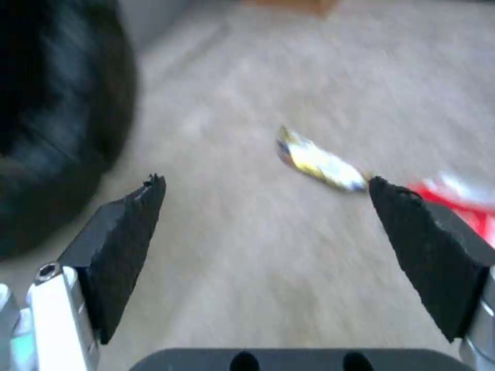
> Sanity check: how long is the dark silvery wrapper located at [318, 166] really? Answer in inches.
Approximately 7.7 inches.
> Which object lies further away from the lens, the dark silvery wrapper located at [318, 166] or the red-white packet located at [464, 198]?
The dark silvery wrapper is the more distant one.
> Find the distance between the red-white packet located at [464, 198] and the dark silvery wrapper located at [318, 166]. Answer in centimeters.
I get 22.1 centimeters.
